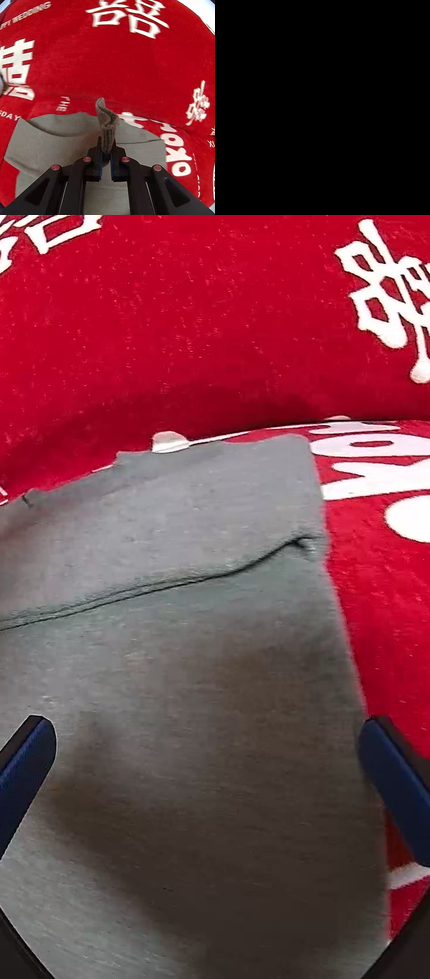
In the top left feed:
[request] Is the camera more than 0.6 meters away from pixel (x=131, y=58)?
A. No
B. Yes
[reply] A
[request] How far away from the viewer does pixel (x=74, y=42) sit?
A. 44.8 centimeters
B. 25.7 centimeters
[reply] B
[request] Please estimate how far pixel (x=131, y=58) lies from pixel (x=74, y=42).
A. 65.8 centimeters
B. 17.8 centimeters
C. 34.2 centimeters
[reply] B
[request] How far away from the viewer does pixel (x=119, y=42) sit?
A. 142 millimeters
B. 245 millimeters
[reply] B
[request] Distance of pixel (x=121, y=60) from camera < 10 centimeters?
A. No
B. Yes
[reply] A
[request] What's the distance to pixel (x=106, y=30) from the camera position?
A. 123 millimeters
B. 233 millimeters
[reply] B
